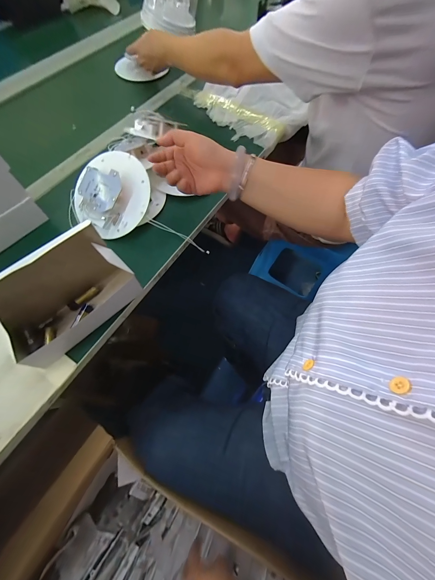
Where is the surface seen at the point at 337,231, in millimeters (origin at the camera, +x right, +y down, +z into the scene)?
(175, -85, 345)

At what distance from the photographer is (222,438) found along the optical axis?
0.408 m

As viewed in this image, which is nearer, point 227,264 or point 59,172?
point 59,172

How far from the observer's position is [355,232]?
0.312 meters

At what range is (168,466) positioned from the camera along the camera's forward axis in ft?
1.267

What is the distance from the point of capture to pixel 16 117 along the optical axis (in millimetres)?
676

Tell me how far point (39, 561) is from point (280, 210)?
672mm

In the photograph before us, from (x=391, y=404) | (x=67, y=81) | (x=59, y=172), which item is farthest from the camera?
(x=67, y=81)

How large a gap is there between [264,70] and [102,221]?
40.2cm

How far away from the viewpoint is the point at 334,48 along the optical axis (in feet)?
1.172

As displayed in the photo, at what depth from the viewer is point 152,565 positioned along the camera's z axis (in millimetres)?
490

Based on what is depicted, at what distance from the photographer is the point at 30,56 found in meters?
0.818

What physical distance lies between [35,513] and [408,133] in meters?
0.892

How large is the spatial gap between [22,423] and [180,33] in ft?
2.978

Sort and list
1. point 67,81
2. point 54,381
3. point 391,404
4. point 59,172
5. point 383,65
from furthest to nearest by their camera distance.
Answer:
1. point 67,81
2. point 59,172
3. point 383,65
4. point 54,381
5. point 391,404

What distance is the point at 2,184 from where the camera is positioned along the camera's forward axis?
366 millimetres

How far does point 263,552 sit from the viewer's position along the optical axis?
0.359 meters

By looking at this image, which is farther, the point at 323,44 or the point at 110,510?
the point at 110,510

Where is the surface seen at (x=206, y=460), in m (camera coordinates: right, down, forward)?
(-0.018, 0.278, 0.386)

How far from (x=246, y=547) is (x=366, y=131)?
736 mm

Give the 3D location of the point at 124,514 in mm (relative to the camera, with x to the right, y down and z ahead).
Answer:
(-199, 484, 507)

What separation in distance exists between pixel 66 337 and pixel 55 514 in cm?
30.5

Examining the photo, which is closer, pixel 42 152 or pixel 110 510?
pixel 110 510
